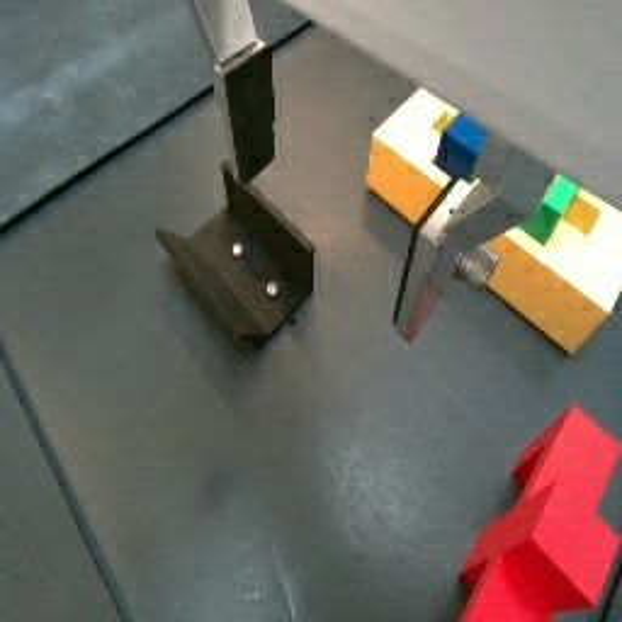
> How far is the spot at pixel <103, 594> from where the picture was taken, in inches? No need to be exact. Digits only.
10
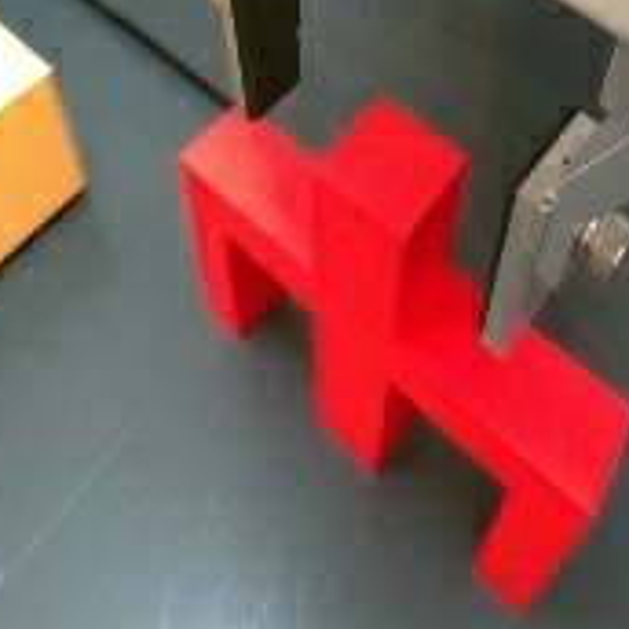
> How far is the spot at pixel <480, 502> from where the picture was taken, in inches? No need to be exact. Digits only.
8
